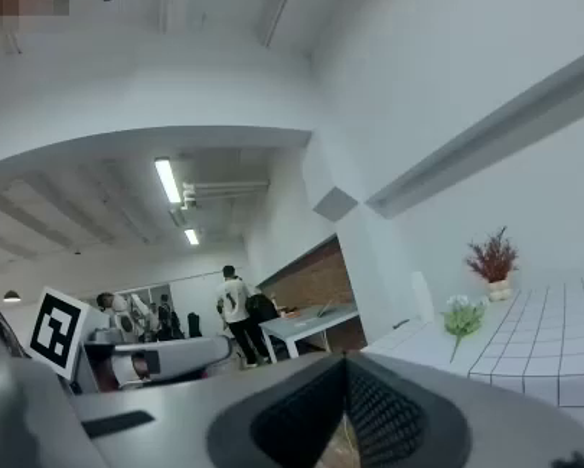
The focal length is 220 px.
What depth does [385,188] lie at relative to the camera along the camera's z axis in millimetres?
1239

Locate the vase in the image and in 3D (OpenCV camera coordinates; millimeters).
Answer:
(421,296), at (493, 248, 719)

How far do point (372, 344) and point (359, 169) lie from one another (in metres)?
1.12

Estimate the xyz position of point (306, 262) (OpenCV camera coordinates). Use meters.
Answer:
(0.189, 0.383, 2.959)

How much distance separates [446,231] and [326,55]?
5.863 feet

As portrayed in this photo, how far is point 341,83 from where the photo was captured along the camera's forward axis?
1.48 m

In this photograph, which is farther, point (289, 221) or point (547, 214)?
point (289, 221)

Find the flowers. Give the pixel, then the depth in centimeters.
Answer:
(465, 315), 48.9 centimeters

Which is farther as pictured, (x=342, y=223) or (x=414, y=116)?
(x=342, y=223)

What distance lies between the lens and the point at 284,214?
3099 millimetres

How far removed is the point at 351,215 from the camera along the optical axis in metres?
1.54

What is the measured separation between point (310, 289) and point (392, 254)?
1.77 metres

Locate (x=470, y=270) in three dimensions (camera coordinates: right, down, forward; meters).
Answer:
(0.912, 0.192, 0.868)

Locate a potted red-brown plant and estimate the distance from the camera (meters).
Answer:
[492,259], 0.588 meters

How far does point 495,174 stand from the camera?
699 millimetres

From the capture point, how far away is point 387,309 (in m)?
1.27

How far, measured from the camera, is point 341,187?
4.629 feet

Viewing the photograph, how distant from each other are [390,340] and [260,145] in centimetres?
163.3

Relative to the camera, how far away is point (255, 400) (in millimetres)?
65

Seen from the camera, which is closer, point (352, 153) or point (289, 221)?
point (352, 153)
